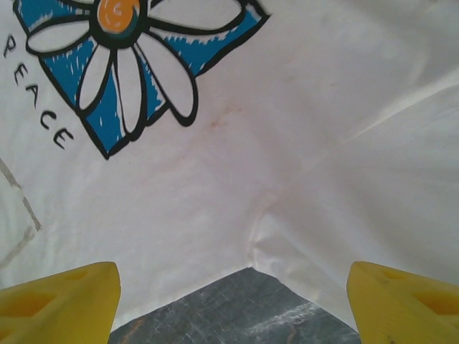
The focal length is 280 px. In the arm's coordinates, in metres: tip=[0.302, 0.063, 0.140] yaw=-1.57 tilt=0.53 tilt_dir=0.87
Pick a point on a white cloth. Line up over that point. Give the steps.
White cloth: at (314, 164)
Where the gripper would land: (302, 198)
Gap right in the picture ≈ 0.008 m
Gap up in the picture ≈ 0.026 m
Picture right, in the arm's axes = (cos(yaw), sin(yaw)) = (cos(-1.57), sin(-1.57)) = (0.001, -1.000)
Picture up, in the arm's axes = (-sin(yaw), cos(yaw)) = (1.000, 0.001)
Move = gap right * picture right + gap up * picture up = 0.008 * (0.001, -1.000) + 0.026 * (1.000, 0.001) = (0.026, -0.008) m
New position = tip + move = (0.302, 0.063) + (0.026, -0.008) = (0.328, 0.055) m
Length of the move = sqrt(0.026^2 + (-0.008)^2) = 0.027 m
Lined up before the move (within 0.02 m)? 0.027 >= 0.02, so no
